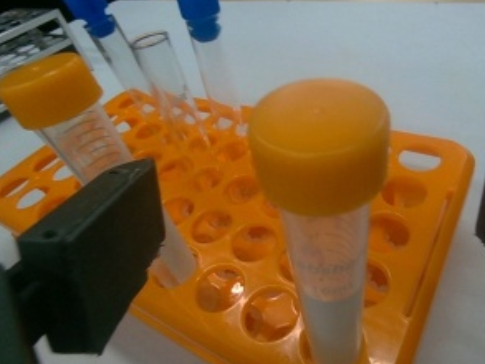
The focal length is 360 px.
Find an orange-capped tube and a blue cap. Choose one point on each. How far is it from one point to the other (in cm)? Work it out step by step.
Orange-capped tube: at (346, 141), depth: about 4.8 cm
Blue cap: at (86, 2), depth: about 15.6 cm
Offset in the image plane: about 12.1 cm
Depth offset = 15.6 - 4.8 = 10.8 cm
Total distance = sqrt(offset in the image plane^2 + depth offset^2) = sqrt(12.1^2 + 10.8^2) = 16.2 cm
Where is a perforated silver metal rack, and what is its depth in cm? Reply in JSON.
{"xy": [25, 33], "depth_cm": 40.0}
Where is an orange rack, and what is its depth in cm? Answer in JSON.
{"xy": [227, 313], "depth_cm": 12.2}
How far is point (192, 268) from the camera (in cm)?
13.6
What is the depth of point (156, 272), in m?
0.13
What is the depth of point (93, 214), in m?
0.07
